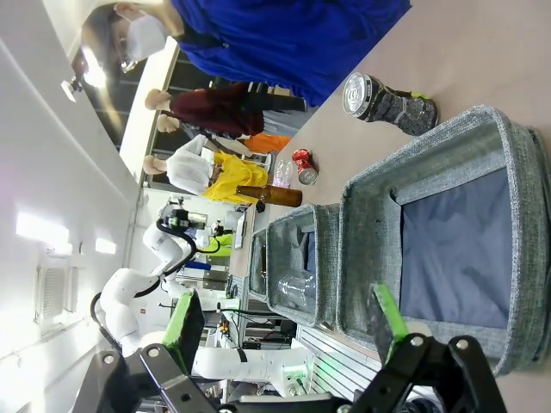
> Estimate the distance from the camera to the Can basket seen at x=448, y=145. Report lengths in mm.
About 284 mm
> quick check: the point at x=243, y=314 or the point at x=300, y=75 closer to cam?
The point at x=300, y=75
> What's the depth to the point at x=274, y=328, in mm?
About 2591 mm
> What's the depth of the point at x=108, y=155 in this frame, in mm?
About 3696 mm
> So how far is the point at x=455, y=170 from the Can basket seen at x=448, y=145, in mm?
About 58 mm
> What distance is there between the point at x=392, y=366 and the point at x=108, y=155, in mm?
About 4332 mm
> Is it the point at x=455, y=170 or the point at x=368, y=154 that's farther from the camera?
The point at x=368, y=154
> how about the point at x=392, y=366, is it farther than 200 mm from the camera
No
